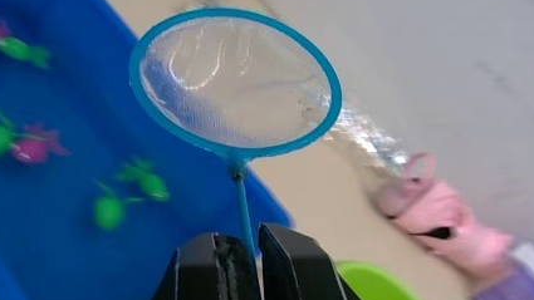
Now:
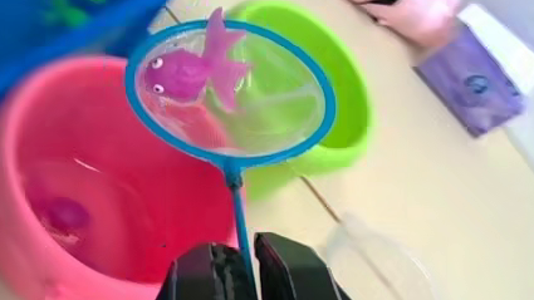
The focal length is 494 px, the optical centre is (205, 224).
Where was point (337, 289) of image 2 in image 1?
on the gripper
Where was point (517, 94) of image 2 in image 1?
out of view
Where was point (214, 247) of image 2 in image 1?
on the gripper
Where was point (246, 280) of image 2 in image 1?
on the gripper
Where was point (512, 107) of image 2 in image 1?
out of view
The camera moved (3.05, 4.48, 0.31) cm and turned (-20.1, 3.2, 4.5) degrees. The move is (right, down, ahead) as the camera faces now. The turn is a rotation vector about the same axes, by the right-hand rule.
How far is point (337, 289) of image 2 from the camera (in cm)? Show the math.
Match in image 1: it moves with the camera, so can't triangulate
Depth ≈ 7.1 cm
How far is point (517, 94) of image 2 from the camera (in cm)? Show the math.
Match in image 1: out of view, so can't triangulate
Depth ≈ 56.9 cm
